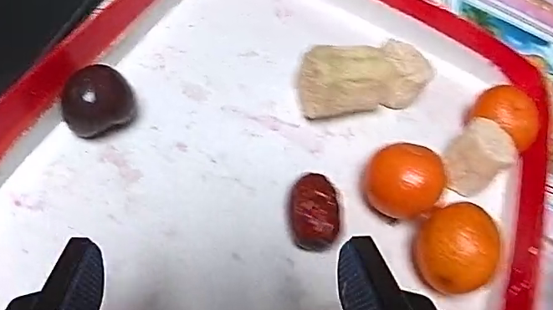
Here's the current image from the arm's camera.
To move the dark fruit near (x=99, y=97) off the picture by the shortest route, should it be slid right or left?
left
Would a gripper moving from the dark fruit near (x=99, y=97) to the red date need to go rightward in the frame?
yes
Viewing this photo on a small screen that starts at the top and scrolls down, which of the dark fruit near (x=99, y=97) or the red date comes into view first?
the dark fruit
